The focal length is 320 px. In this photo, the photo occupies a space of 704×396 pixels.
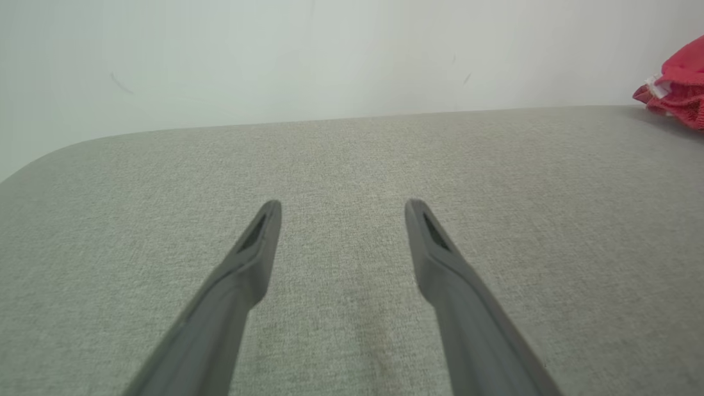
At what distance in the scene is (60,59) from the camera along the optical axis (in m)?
0.40

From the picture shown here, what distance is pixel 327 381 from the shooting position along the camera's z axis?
0.13 meters

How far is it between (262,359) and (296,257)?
0.185 feet

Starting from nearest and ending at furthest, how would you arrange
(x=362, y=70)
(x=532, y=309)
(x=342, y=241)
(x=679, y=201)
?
(x=532, y=309), (x=342, y=241), (x=679, y=201), (x=362, y=70)

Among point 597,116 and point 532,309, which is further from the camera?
point 597,116

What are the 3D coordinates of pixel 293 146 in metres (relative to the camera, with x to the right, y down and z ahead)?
(-0.056, -0.049, 0.293)

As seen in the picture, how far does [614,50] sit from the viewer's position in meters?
0.53

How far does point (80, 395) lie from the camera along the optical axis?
0.13 meters

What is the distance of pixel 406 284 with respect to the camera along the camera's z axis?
0.554 ft

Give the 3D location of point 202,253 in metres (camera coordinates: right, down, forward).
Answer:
(-0.090, 0.033, 0.184)

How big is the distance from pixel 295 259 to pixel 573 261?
158mm

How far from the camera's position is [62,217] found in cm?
21.4

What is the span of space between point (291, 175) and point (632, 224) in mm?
238

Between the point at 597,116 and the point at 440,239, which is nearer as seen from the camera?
the point at 440,239

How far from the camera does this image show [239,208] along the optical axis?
0.22 meters

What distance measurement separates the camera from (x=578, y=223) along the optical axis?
20.7 cm

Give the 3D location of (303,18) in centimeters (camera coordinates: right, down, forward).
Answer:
(-6.9, -25.6, 42.8)

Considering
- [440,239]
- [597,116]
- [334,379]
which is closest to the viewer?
[440,239]

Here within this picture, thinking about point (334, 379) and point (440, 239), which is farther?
point (334, 379)

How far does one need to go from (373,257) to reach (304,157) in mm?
127

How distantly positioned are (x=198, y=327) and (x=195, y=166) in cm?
23.3

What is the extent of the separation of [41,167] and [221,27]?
27.8 cm

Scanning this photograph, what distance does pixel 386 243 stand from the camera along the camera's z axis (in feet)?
0.63
